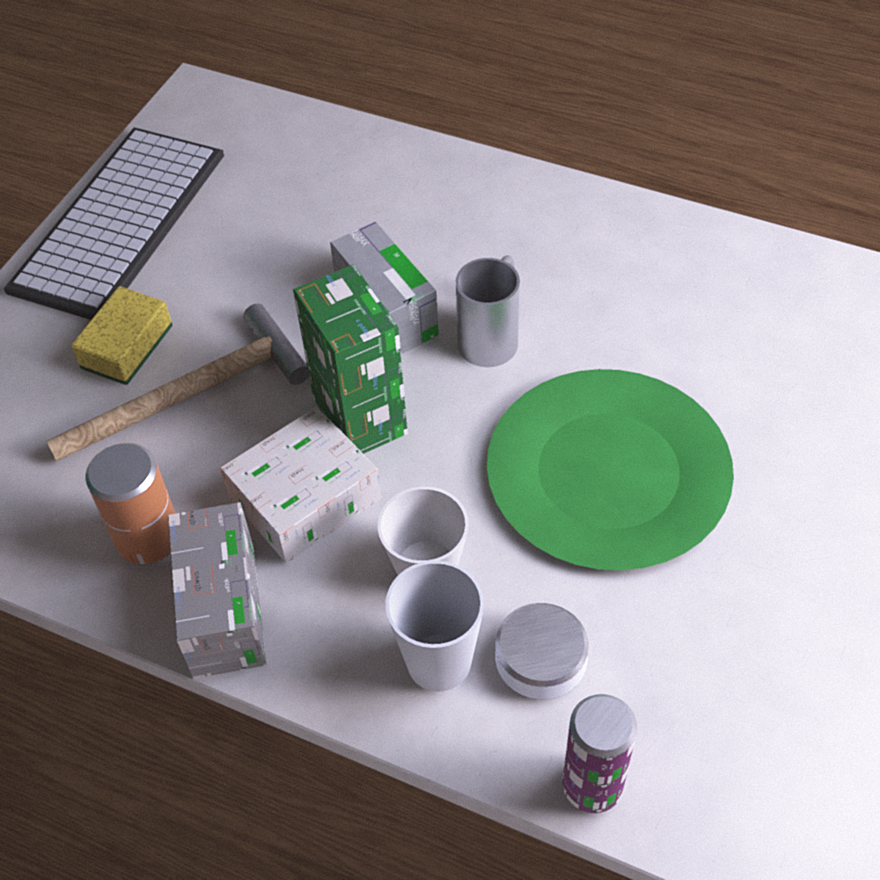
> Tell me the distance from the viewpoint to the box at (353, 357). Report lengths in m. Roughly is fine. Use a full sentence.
In camera coordinates, the box at (353, 357) has a depth of 1.2 metres.
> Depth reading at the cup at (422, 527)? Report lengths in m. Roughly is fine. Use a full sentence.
Seen from the camera, the cup at (422, 527) lies at a depth of 1.2 metres.
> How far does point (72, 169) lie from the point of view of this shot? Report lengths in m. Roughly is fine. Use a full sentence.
The picture puts point (72, 169) at a depth of 2.8 metres.
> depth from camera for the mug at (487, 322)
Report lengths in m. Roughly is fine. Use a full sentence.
The mug at (487, 322) lies at roughly 1.3 metres from the camera.
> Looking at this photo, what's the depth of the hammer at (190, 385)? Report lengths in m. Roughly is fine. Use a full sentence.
The camera is separated from the hammer at (190, 385) by 1.3 metres.
